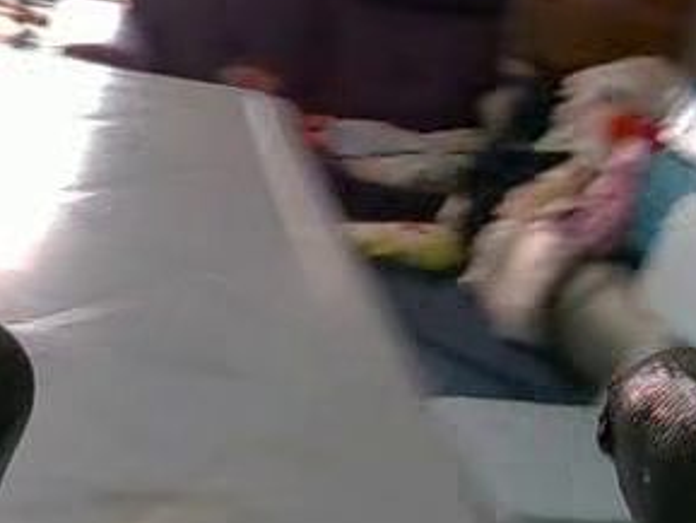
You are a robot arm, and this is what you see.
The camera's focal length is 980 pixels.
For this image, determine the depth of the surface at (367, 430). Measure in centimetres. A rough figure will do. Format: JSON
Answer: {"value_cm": 30}
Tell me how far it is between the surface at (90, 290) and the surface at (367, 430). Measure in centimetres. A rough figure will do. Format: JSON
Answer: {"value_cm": 12}
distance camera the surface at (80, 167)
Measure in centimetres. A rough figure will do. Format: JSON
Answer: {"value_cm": 50}
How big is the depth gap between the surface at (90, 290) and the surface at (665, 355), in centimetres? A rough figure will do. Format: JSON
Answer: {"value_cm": 25}
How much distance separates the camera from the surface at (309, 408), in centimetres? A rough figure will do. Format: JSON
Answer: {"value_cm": 31}
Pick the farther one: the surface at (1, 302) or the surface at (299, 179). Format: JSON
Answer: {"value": "surface at (299, 179)"}
